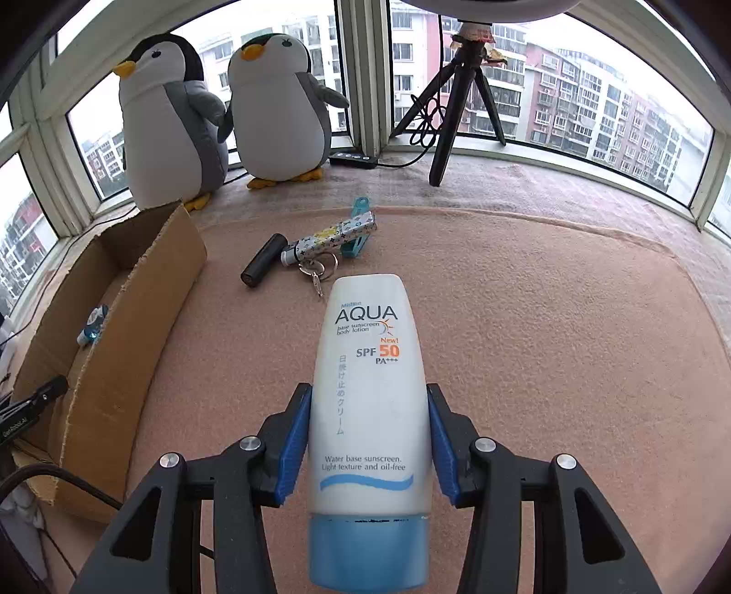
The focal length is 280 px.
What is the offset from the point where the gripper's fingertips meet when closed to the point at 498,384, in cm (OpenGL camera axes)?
(7.9, -0.4, -2.5)

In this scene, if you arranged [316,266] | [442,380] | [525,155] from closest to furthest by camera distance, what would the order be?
[442,380], [316,266], [525,155]

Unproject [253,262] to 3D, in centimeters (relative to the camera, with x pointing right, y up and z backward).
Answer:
(-9.2, 4.5, -21.2)

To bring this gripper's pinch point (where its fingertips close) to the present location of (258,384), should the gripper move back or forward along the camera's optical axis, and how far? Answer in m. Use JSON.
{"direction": "forward", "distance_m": 0.035}

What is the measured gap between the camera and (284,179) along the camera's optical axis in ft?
1.06

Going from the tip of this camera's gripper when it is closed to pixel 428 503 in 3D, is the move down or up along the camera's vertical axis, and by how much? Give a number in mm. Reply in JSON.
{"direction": "down", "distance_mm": 29}

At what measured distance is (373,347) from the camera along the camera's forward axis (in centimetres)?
10.8

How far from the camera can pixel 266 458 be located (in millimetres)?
72

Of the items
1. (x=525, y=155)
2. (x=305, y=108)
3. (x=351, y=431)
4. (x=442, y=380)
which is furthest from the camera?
(x=525, y=155)

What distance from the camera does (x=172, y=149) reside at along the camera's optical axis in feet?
0.84

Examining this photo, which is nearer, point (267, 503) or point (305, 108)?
point (267, 503)

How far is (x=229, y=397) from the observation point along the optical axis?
0.16 meters

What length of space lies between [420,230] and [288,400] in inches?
7.21

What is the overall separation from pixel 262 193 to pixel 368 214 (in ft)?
0.64

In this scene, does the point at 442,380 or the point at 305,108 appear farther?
the point at 305,108

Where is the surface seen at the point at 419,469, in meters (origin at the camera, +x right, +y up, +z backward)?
(0.018, -0.052, -0.085)

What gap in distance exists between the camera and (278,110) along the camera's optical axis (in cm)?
25.0

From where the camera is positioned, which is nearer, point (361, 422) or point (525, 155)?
point (361, 422)

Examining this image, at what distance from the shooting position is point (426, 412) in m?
0.10

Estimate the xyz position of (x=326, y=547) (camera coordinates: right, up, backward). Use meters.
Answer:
(-0.013, -0.074, -0.068)

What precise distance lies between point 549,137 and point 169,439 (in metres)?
0.64

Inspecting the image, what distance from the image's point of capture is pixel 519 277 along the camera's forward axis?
0.20 m

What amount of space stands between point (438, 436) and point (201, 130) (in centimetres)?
42.5

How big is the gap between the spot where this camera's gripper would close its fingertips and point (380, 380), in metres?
0.03

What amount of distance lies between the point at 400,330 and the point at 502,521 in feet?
0.27

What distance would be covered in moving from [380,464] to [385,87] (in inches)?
16.58

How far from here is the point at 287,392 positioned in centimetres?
16.1
